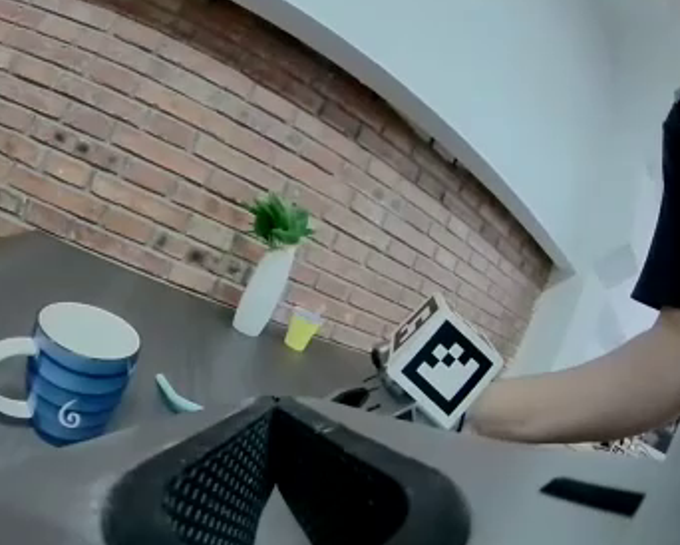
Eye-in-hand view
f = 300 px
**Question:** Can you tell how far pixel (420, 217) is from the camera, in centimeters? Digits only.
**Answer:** 96.3

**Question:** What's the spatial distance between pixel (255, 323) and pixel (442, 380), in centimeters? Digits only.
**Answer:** 47.1

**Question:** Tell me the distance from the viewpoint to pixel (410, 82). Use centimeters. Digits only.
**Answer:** 67.8

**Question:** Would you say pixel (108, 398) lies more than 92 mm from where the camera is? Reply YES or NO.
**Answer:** YES

